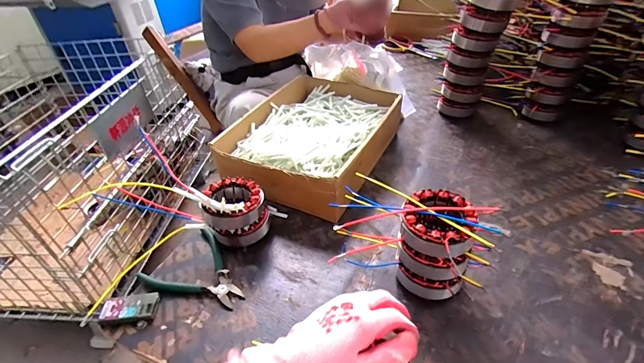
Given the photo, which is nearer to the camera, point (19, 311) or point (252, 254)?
point (252, 254)

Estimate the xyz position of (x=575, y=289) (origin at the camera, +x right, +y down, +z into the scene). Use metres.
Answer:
(0.323, 0.137, 0.449)

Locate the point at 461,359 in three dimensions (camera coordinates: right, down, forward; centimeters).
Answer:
(15.4, 19.7, 39.3)

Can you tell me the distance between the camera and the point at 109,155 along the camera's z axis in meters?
0.959

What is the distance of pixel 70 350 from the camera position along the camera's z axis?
1.030 metres

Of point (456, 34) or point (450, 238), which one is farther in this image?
point (456, 34)

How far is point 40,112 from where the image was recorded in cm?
140.1

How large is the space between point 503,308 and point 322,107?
0.487 metres

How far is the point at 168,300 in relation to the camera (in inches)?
18.50

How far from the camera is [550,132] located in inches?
28.77

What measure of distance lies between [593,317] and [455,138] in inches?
15.75

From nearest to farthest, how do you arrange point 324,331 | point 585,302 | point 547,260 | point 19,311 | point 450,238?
point 324,331, point 450,238, point 585,302, point 547,260, point 19,311

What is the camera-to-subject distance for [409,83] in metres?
0.940

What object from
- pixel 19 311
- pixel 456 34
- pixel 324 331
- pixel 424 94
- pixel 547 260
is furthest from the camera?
pixel 19 311

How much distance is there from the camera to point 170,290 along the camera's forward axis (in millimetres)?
475

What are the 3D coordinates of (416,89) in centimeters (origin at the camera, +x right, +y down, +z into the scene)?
(24.6, -23.9, 91.7)

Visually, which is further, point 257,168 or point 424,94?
point 424,94

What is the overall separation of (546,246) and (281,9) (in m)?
0.864

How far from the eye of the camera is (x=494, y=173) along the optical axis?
0.637 meters

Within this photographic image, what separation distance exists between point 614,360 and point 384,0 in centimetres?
68.9

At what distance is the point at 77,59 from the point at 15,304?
838 millimetres

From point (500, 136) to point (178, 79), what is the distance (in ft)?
3.193

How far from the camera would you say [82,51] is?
4.301ft
